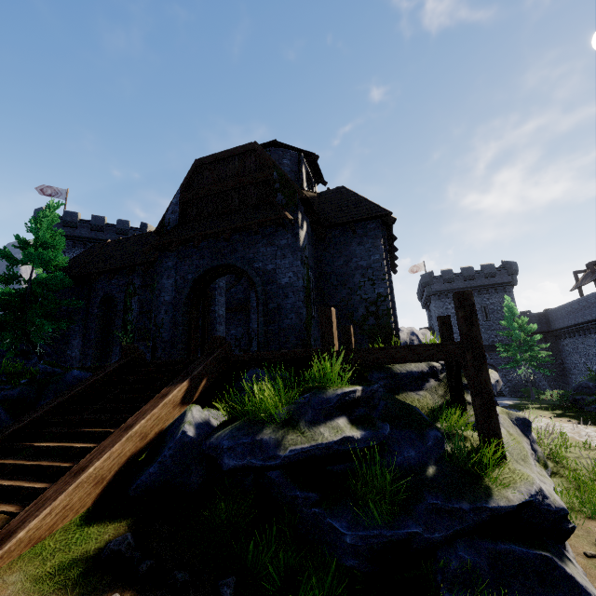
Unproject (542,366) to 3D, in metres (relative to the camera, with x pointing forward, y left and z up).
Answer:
(38.81, -31.84, -8.91)

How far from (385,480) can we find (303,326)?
5737mm

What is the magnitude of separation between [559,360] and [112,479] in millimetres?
49703

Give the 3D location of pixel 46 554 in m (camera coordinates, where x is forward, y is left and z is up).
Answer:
(3.43, 2.90, -2.95)

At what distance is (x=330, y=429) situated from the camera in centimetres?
479

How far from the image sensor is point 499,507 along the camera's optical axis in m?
4.36

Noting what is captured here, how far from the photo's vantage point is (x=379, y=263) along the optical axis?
1277cm

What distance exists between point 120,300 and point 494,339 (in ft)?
138

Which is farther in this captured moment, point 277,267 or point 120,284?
point 120,284

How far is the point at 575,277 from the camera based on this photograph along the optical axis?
110 ft

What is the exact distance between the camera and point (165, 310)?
11984 millimetres

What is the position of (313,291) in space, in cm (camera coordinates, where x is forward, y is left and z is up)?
(1212, -62, 25)

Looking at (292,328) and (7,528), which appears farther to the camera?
(292,328)

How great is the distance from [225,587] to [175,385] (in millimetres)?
3611

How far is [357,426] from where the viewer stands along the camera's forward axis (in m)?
5.08

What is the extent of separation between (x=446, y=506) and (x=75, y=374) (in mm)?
8978

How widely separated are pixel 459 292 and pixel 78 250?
39.5 m

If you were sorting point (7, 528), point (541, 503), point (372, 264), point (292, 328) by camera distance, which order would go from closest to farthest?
point (7, 528) → point (541, 503) → point (292, 328) → point (372, 264)

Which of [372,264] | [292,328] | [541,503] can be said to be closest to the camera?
[541,503]

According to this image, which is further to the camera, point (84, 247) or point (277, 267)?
point (84, 247)

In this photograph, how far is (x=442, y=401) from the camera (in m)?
8.63

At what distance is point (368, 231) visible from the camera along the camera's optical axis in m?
13.2

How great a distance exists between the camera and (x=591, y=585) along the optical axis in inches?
174
